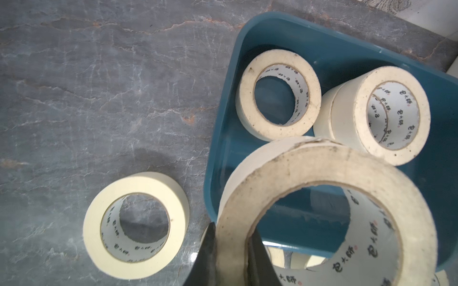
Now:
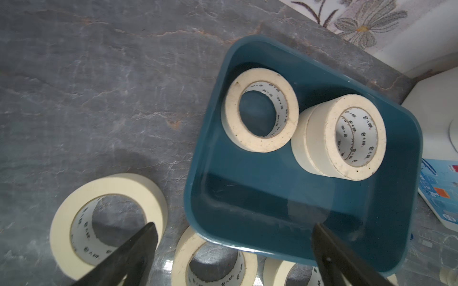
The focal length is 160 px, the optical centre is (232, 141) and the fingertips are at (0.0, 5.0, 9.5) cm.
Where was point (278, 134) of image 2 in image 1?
[299, 121]
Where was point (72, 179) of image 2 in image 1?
[98, 180]
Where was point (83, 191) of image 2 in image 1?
[108, 191]
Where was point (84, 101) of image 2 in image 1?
[102, 104]
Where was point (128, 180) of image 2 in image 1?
[148, 178]
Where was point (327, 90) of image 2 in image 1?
[353, 66]
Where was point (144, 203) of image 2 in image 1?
[166, 200]
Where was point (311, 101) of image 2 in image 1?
[335, 80]
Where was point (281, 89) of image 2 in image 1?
[300, 70]
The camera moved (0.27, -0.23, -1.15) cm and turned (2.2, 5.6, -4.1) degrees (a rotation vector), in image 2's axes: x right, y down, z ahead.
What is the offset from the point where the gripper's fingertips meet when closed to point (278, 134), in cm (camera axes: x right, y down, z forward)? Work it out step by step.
In image 1: (299, 121)
Lens distortion: small
With the camera's turn undone = (299, 121) rotated by (-2.2, -5.6, 4.1) degrees = (282, 132)
Parallax in x = 282 - 278 = 4 px, too small to triangulate
Depth by eye: about 23.6 cm
Right of the camera: about 6.7 cm
Down from the camera: about -0.9 cm
Offset = (right, down, depth) - fingertips = (6.7, -0.9, 23.6) - (0.0, 5.0, 9.5) = (6.7, -5.9, 14.1) cm
Is that point where the fingertips would close? no
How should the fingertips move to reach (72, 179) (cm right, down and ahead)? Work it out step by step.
In image 1: (98, 180)
Lens distortion: small
With the camera's turn undone = (98, 180) rotated by (-2.2, -5.6, 4.1) degrees = (64, 179)
Parallax in x = 64 - 72 = -8 px, too small to triangulate
Depth by eye: about 21.2 cm
Right of the camera: about -21.4 cm
Down from the camera: about 4.8 cm
Offset = (right, down, depth) - fingertips = (-21.4, 4.8, 21.2) - (0.0, 5.0, 9.5) = (-21.4, -0.2, 11.7) cm
Is that point where the fingertips would close? no
